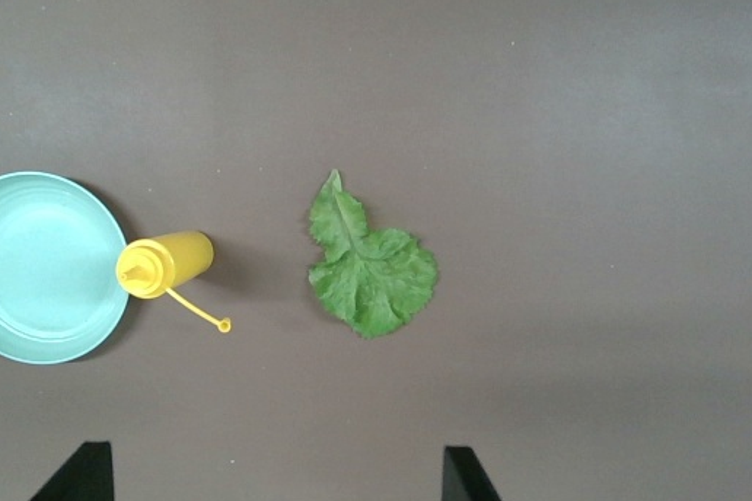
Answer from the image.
If a robot asked for the item further left, in the camera's view, chose wrongly, which did it take, the yellow squeeze bottle near (x=152, y=265) or the leaf? Answer: The leaf
To stop the leaf from being pushed sideways into the yellow squeeze bottle near (x=152, y=265), which side of the leaf should a stopper go on, right or left, as the camera sees it? Answer: Left
